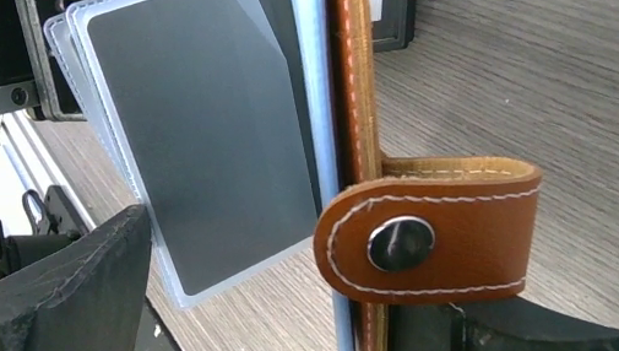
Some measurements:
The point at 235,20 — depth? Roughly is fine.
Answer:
12 centimeters.
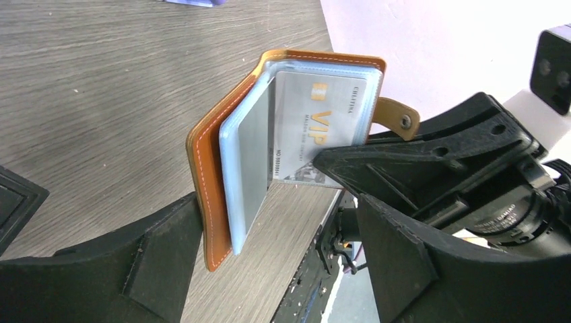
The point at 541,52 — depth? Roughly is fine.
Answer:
17 centimeters.
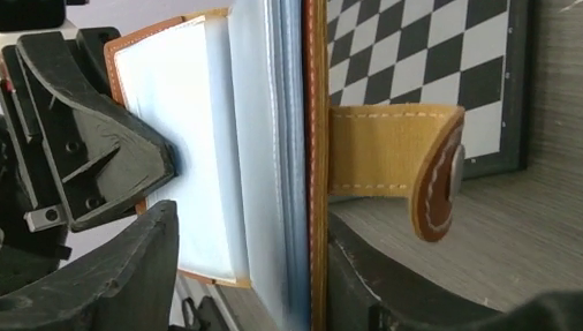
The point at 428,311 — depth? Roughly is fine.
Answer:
7 centimeters.
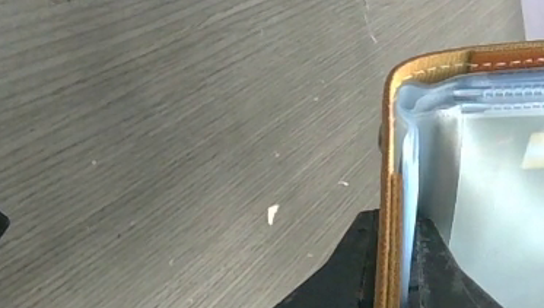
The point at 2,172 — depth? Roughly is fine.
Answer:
20 centimeters.
